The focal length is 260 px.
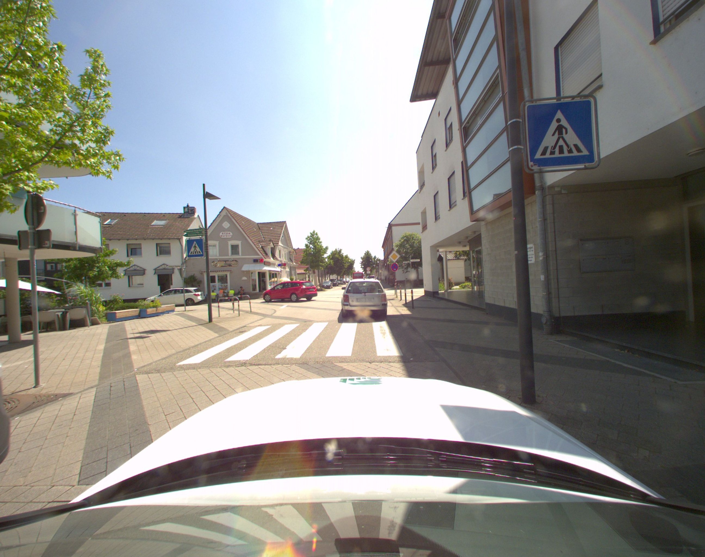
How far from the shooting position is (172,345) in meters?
6.89

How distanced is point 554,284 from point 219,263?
2757 cm

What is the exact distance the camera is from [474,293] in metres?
14.1

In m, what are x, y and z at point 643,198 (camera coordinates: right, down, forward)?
(6.13, -1.65, 5.65)

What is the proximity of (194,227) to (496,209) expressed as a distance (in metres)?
31.1

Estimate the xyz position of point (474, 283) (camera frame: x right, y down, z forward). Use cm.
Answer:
(626, 33, 1412)

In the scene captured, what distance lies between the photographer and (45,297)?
13.0 meters

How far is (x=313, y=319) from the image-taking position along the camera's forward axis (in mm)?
10016

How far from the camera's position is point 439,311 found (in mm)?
10394

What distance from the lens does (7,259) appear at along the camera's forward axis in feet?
26.8

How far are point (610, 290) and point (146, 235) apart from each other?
32006 mm

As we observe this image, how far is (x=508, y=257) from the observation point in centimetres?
745

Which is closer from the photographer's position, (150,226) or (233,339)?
(233,339)

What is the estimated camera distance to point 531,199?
20.6 feet

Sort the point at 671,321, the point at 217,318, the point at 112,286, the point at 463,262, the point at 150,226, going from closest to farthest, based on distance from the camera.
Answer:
the point at 671,321
the point at 217,318
the point at 112,286
the point at 150,226
the point at 463,262

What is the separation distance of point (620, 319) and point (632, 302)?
451 mm

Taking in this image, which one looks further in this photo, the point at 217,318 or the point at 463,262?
the point at 463,262

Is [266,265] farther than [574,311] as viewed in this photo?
Yes

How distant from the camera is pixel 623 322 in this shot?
564 cm

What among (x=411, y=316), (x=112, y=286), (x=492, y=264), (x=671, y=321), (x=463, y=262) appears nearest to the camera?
(x=671, y=321)

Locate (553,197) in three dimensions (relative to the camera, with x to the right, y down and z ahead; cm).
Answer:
(425, -169, 573)

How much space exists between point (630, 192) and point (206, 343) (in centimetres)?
1057

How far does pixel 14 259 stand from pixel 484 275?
14.7m
